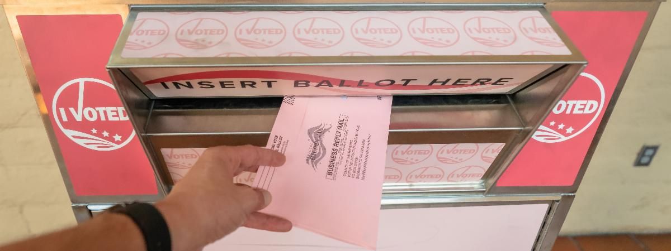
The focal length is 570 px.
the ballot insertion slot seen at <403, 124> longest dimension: 502 mm.
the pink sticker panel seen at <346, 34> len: 498 mm.
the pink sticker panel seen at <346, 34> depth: 662 mm.
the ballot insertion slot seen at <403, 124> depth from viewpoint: 753 mm.
